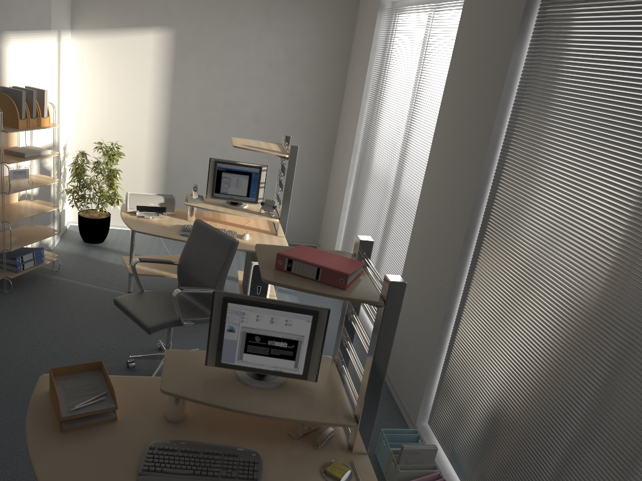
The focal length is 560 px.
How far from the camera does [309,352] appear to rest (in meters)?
2.49

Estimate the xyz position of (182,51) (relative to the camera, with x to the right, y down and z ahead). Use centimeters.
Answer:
(-151, -206, 605)

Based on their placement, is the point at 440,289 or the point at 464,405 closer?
the point at 464,405

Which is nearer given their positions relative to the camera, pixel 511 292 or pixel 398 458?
pixel 511 292

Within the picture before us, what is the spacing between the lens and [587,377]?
7.81 ft

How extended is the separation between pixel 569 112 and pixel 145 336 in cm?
344

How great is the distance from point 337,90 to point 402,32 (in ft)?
4.39

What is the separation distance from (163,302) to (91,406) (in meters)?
1.57

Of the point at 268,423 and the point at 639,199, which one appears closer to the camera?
the point at 639,199

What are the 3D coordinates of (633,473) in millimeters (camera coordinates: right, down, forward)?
(1181, 882, 2100)

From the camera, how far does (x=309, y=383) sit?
262 cm

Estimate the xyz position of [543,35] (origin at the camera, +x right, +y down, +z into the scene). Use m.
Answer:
(1.16, -1.07, 2.91)

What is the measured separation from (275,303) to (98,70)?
183 inches

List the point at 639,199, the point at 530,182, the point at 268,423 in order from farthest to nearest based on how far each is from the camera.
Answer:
the point at 530,182 → the point at 268,423 → the point at 639,199

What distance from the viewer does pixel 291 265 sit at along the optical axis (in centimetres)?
231

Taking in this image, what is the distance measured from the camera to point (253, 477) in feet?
7.16

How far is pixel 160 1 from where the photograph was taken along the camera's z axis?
584cm

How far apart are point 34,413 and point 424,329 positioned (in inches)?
95.9

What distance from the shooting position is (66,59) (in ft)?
18.7

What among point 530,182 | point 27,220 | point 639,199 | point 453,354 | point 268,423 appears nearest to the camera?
point 639,199

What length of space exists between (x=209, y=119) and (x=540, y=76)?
4.25m

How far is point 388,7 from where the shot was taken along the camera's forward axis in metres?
5.53

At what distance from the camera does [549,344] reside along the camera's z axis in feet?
8.66
